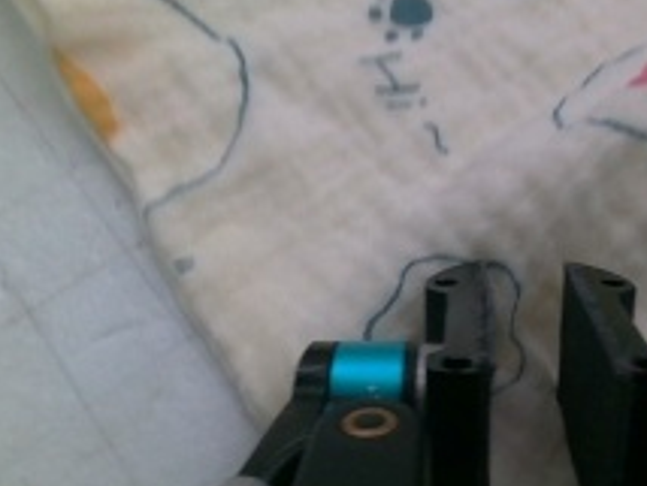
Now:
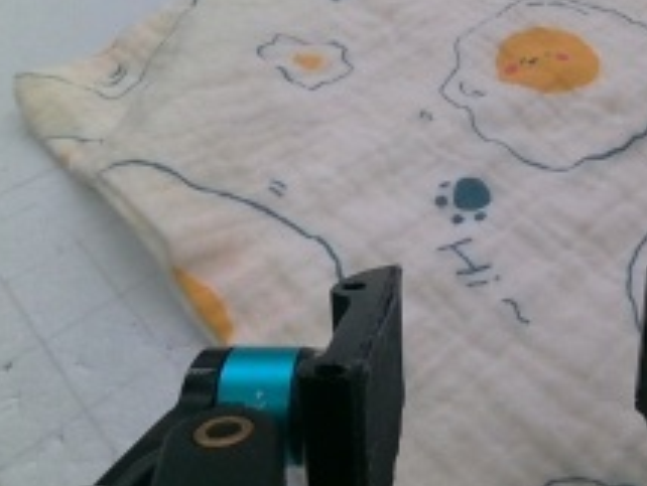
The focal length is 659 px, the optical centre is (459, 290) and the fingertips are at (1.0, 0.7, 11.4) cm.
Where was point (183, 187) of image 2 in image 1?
out of view
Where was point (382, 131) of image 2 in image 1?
out of view
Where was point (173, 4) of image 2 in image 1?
out of view
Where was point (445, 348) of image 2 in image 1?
[351, 170]
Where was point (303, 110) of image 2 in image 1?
out of view
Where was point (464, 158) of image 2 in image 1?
out of view
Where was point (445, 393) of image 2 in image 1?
[342, 218]
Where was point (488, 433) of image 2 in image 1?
[381, 260]
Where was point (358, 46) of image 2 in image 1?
out of view
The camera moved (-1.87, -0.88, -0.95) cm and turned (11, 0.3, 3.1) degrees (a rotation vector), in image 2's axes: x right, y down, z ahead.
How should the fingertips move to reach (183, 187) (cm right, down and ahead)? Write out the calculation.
Same point in image 1: out of view, so can't triangulate
Depth ≈ 17.8 cm
Right of the camera = (x - centre x) · depth / focal length = (183 - 459) · 17.8 / 659 = -7.5 cm
Down from the camera = (y - centre y) · depth / focal length = (187 - 290) · 17.8 / 659 = -2.8 cm
From the fingertips = (right, down, depth) - fingertips = (-7.5, -2.8, 17.8) - (1.0, 0.7, 11.4) = (-8.5, -3.5, 6.4) cm
Would the fingertips close on that exact spot? no
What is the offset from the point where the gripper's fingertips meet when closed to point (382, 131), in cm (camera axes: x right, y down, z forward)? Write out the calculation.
Same point in image 1: out of view, so can't triangulate
Depth ≈ 19.2 cm
Right of the camera = (x - centre x) · depth / focal length = (382 - 459) · 19.2 / 659 = -2.2 cm
Down from the camera = (y - centre y) · depth / focal length = (131 - 290) · 19.2 / 659 = -4.6 cm
From the fingertips = (right, down, depth) - fingertips = (-2.2, -4.6, 19.2) - (1.0, 0.7, 11.4) = (-3.2, -5.3, 7.8) cm
Would the fingertips close on that exact spot? no
